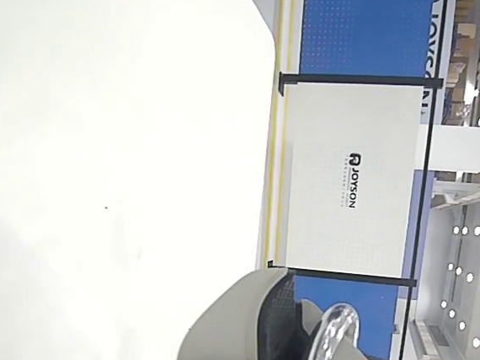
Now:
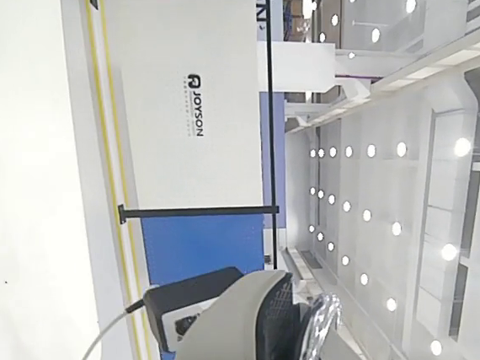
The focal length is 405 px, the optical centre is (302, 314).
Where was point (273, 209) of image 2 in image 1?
[410, 282]
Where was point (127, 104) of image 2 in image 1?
[292, 174]
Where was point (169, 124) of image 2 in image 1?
[325, 194]
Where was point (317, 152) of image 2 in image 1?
[460, 229]
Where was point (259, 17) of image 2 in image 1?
[422, 103]
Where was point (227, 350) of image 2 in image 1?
moved
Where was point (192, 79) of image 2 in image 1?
[353, 157]
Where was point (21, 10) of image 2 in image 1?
[243, 107]
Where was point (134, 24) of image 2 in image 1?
[310, 109]
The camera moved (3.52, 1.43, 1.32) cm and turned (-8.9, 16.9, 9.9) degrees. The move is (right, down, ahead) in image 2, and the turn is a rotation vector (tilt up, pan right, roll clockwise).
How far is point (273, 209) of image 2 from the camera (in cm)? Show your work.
In image 1: (410, 282)
Lens distortion: small
Without the rotation = (410, 282) rotated by (8.9, -16.9, -9.9) degrees = (277, 211)
Parallax in x = 277 - 273 = 4 px, too small to triangulate
Depth by eye ≈ 284.1 cm
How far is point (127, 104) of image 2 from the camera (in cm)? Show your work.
In image 1: (292, 174)
Lens distortion: too large to triangulate
Depth by eye ≈ 244.3 cm
